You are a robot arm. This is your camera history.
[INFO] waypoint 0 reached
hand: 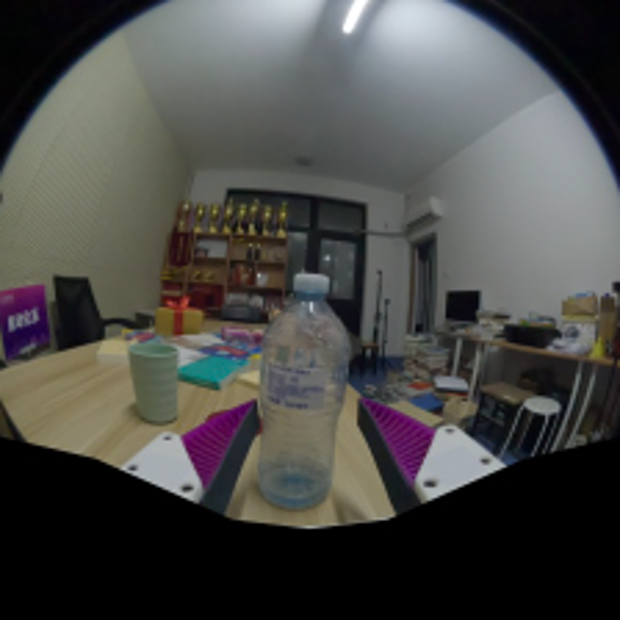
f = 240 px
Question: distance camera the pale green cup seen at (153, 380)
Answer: 0.26m.

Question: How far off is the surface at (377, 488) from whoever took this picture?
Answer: 0.19m.

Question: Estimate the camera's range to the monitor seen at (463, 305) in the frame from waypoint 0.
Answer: 2.43m.

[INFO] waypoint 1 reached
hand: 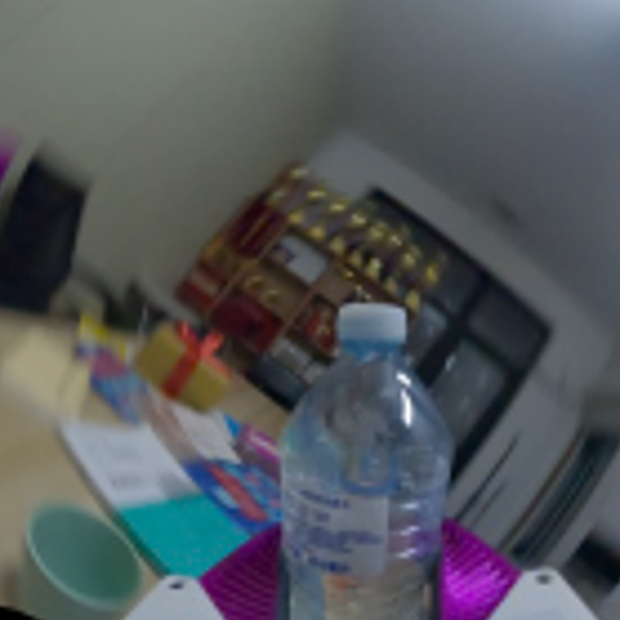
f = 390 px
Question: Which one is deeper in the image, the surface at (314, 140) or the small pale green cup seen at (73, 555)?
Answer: The surface at (314, 140).

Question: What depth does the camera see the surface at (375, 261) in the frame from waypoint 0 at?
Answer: 3.95m.

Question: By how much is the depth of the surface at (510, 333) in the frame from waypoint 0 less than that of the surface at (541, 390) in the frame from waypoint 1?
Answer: 2.02m.

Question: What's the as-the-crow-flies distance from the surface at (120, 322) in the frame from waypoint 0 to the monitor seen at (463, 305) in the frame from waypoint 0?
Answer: 3.33m.

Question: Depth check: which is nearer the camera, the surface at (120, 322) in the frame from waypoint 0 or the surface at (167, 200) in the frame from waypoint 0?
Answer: The surface at (120, 322) in the frame from waypoint 0.

